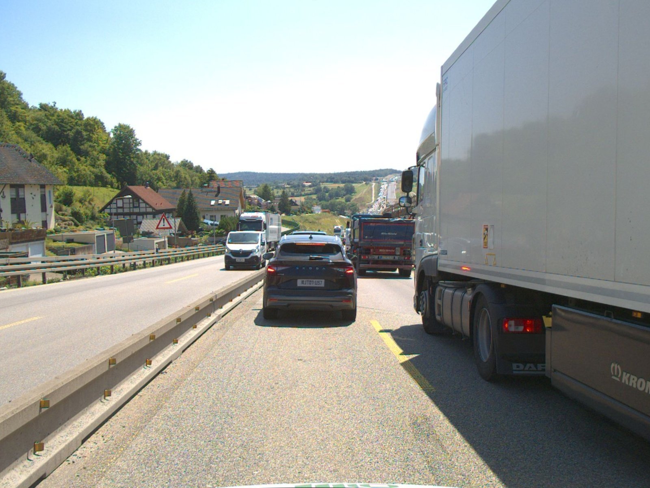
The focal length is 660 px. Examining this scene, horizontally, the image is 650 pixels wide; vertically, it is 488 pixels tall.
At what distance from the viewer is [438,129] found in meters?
10.2

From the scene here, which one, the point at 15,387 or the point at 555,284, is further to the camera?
the point at 15,387

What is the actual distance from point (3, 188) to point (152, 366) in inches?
2891

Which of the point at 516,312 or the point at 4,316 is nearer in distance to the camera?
the point at 516,312

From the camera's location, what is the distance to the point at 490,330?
7.45 m

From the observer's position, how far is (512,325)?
665 centimetres

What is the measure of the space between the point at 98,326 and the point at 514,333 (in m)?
7.68

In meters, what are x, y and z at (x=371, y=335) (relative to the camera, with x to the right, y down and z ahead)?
(0.76, 1.42, 10.75)

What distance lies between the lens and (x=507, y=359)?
21.9 ft

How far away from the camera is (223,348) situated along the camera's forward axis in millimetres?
9273

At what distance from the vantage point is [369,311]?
14.5 meters

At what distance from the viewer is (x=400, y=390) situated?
6.76m

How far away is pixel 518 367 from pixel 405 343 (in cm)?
352

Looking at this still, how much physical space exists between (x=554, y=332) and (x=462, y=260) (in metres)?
2.08

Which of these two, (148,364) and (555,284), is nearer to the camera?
(555,284)

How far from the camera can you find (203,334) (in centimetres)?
1049

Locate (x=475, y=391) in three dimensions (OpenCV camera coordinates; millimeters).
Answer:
(1563, 1458, 6872)

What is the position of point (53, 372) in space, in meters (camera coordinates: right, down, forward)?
(-3.17, 1.42, 7.60)

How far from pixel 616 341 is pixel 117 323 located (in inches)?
372

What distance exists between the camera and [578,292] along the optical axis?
5076mm

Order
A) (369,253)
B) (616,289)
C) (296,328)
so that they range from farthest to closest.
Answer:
1. (369,253)
2. (296,328)
3. (616,289)

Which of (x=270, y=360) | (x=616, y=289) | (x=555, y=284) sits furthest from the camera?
(x=270, y=360)

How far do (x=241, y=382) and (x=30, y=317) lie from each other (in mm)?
7479
